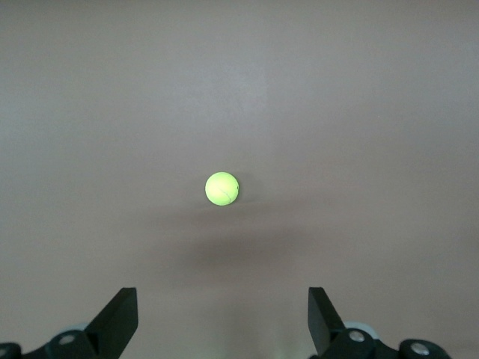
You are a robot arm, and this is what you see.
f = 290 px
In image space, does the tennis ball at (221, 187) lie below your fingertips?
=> No.
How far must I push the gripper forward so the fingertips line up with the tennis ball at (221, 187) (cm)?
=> 38.5 cm.
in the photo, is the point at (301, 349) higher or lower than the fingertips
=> Lower.
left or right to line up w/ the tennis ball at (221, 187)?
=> Left.
